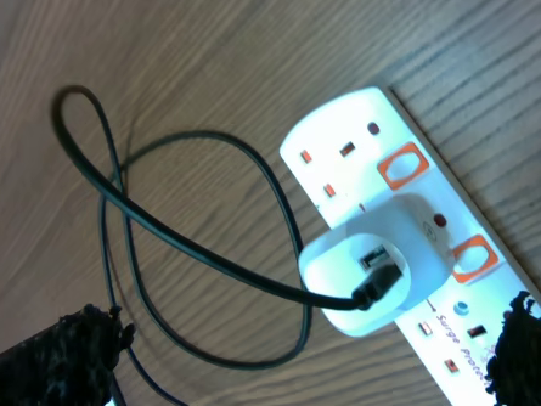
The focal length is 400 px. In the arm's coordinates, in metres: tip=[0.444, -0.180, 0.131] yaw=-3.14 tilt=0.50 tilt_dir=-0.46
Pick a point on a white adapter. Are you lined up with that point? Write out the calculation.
White adapter: at (389, 236)
Spot straight below the gripper: (396, 233)
Gap right in the image: about -0.002 m
Gap up in the image: about -0.001 m
Image right, in the arm's axes = (cos(yaw), sin(yaw)) = (cos(-3.14), sin(-3.14)) = (-1.000, -0.002)
Image up, in the arm's axes = (-sin(yaw), cos(yaw)) = (0.002, -1.000)
Move = gap right * image right + gap up * image up = -0.002 * (-1.000, -0.002) + (-0.001) * (0.002, -1.000) = (0.002, 0.001) m
Target = tip + move = (0.444, -0.180) + (0.002, 0.001) = (0.446, -0.179) m
Distance to move = sqrt(0.002^2 + 0.001^2) = 0.002 m
Lined up (within 0.02 m)? 0.002 < 0.02, so yes
